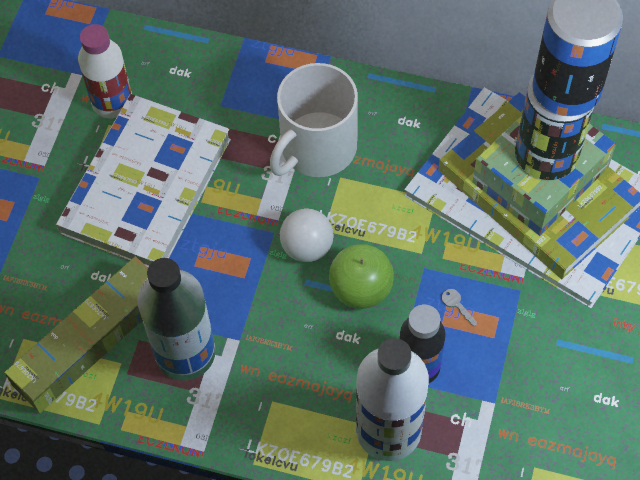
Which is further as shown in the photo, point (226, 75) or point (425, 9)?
point (425, 9)

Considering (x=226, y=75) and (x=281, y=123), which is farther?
(x=226, y=75)

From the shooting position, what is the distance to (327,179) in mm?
1533

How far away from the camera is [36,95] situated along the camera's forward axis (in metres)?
1.590

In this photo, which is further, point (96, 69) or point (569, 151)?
point (96, 69)

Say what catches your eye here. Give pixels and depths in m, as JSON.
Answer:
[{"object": "can", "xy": [576, 54], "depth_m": 1.221}, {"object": "ball", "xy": [306, 235], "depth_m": 1.442}]

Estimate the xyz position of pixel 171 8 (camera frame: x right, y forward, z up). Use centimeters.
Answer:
(-22.5, 210.8, 35.1)

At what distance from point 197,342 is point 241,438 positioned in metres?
0.114

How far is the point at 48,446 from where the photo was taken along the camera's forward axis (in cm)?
225.7

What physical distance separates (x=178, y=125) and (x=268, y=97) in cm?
11.2

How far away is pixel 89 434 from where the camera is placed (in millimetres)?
1404

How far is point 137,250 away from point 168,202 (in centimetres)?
6.5

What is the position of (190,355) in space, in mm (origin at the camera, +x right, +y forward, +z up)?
(-128, 1375, -114)

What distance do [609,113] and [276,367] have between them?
832 millimetres

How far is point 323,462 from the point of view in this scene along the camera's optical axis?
4.548 feet

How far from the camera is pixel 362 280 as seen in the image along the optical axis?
141.2 centimetres

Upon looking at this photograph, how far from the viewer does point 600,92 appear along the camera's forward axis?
1299 mm

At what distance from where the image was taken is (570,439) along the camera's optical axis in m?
1.392
